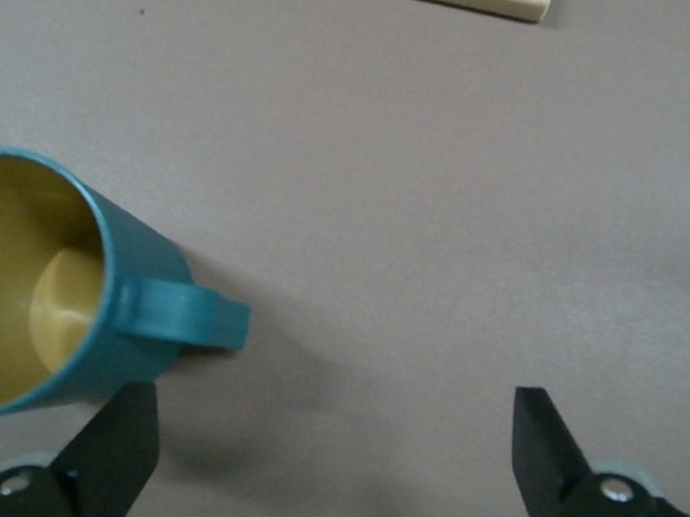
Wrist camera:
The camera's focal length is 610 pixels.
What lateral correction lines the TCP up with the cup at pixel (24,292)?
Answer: Left 13.7 centimeters
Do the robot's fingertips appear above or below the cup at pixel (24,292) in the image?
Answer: Below
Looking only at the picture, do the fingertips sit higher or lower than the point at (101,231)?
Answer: Lower
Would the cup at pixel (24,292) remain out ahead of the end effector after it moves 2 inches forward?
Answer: Yes
